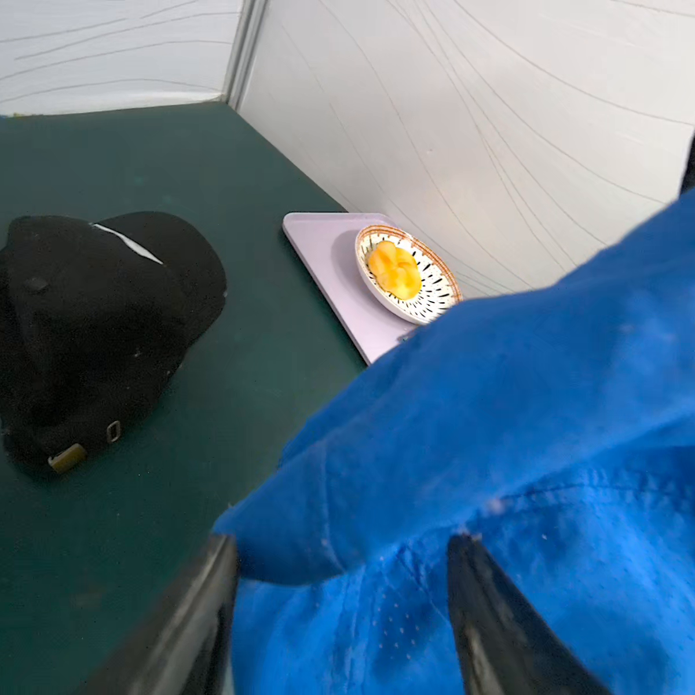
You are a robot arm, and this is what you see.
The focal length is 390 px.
Which side of centre would the brim appear on in a copy of this photo wrongly mirrored left-to-right once, right or left? Answer: right
In a left-right flipped copy of this image, is the brim to the right or left of the gripper? Answer: right
Would the left arm have the shorter reach to the black cap @ (79, 317), if arms stood at the photo's left and right edges? Answer: yes
